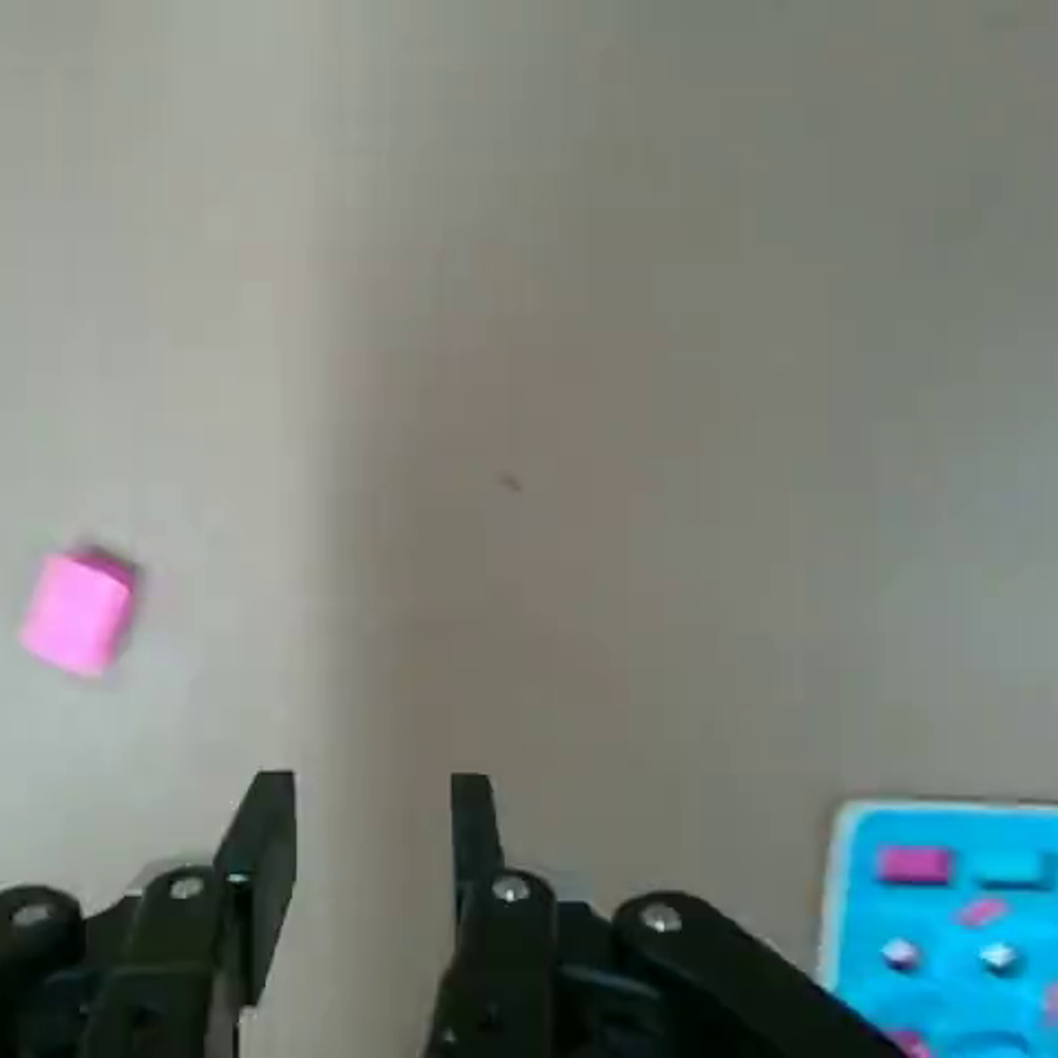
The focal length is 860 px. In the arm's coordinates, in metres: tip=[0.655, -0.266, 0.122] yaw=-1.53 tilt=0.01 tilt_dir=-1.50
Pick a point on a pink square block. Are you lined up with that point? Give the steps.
Pink square block: pixel (85, 598)
Going straight down, the gripper lands at: (395, 645)
Error right in the image: about -0.096 m
Error up in the image: about 0.018 m
Image right, in the arm's axes = (cos(yaw), sin(yaw)) = (cos(-1.53), sin(-1.53)) = (0.041, -0.999)
Image up, in the arm's axes = (-sin(yaw), cos(yaw)) = (0.999, 0.041)
Move = error right * image right + error up * image up = -0.096 * (0.041, -0.999) + 0.018 * (0.999, 0.041) = (0.014, 0.097) m
Target = tip + move = (0.655, -0.266) + (0.014, 0.097) = (0.669, -0.169) m
Distance to move = sqrt(0.014^2 + 0.097^2) = 0.098 m
Lined up (within 0.02 m)? 0.098 >= 0.02, so no
